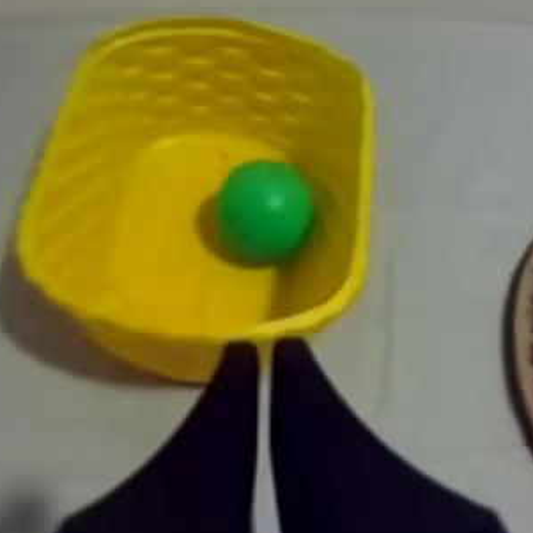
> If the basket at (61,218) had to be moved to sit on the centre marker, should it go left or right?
right
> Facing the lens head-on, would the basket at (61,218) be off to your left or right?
right
